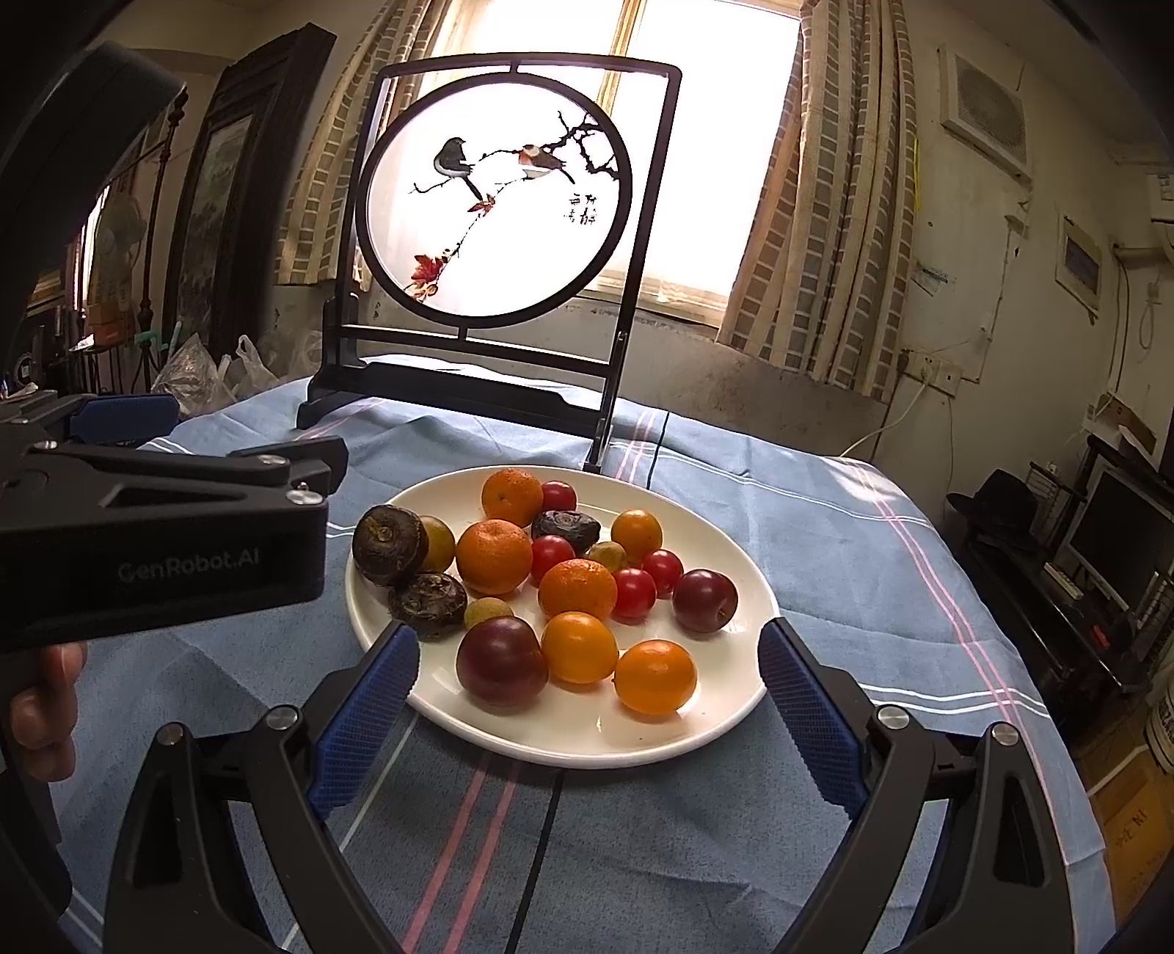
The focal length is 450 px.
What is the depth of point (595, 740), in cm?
18.5
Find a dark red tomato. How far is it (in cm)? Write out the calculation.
Location: (637, 588)
Endpoints: (633, 624), (635, 569)
Apparent size = √((635 − 633)² + (624 − 569)²) = 55 px
Actual size ≈ 3.3 cm
Depth = focal length × actual size ÷ apparent size = 450 × 3.3 ÷ 55 = 27.0 cm
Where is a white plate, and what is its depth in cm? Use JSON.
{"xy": [569, 726], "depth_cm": 19.0}
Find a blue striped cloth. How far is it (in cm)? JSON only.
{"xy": [706, 849], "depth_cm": 13.7}
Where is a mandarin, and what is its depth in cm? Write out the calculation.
Location: (495, 555)
Endpoints: (456, 557), (532, 557)
Apparent size = 532 − 456 = 76 px
Actual size ≈ 4.4 cm
Depth = focal length × actual size ÷ apparent size = 450 × 4.4 ÷ 76 = 26.1 cm
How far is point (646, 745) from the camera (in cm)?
17.6
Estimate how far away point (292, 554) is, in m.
0.068
